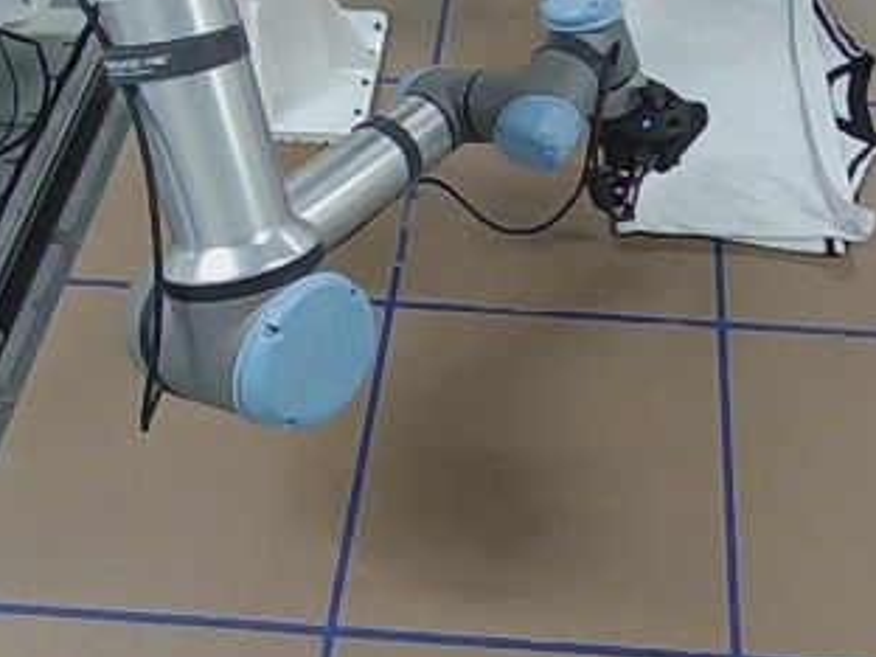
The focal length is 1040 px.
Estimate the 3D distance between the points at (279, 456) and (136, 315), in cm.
38.0
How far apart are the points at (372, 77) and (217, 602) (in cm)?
76.5
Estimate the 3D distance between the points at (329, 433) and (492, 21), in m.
0.73
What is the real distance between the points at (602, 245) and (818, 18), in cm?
55.5
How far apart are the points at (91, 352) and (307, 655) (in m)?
0.46
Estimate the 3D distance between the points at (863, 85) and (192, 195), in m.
1.08
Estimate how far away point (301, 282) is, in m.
0.72
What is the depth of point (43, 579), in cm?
105.6
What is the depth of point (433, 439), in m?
1.15
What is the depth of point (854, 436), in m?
1.15
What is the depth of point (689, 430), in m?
1.15
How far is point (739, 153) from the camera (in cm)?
140.1
